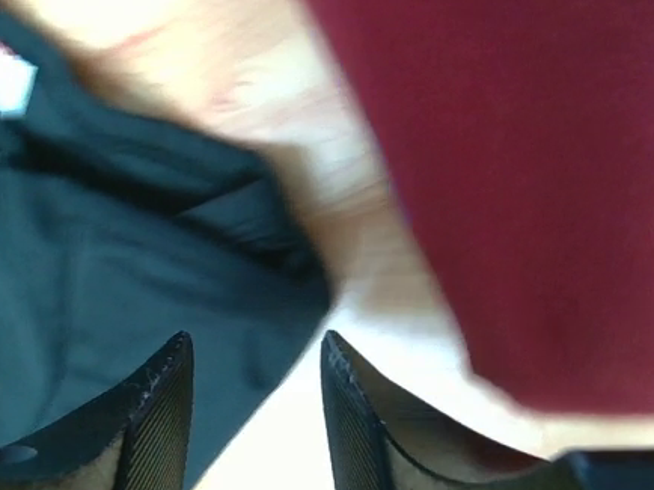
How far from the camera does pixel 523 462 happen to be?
7.3cm

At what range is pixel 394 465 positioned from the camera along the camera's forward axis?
73 millimetres

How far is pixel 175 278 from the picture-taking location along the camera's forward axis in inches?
6.49

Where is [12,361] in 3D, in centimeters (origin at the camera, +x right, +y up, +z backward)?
(-12.2, -4.5, -21.3)

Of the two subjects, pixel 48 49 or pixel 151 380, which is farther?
pixel 48 49

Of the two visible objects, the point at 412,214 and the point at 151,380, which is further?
the point at 412,214

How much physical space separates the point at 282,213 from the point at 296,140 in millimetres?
18

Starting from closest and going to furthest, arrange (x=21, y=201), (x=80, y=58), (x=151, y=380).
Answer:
(x=151, y=380) < (x=80, y=58) < (x=21, y=201)

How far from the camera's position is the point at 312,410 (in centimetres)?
17.0

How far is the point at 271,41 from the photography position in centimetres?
13.2

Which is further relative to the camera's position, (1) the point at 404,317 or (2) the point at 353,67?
(1) the point at 404,317

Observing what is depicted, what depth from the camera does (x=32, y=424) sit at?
8.61 inches

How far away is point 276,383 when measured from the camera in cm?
17.1

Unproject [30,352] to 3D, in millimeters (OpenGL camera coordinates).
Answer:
(-110, -40, -204)

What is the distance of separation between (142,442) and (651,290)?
9.0 cm

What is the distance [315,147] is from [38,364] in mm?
141

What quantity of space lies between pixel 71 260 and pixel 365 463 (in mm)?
126

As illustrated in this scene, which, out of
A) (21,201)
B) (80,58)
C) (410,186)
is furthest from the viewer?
(21,201)

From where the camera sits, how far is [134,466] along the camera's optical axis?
0.077 m

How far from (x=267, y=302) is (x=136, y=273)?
0.138ft

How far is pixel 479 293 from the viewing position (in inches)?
4.90

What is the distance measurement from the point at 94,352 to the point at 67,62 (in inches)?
3.67

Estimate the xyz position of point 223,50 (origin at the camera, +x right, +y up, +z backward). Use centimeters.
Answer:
(-2.4, 4.5, -13.6)
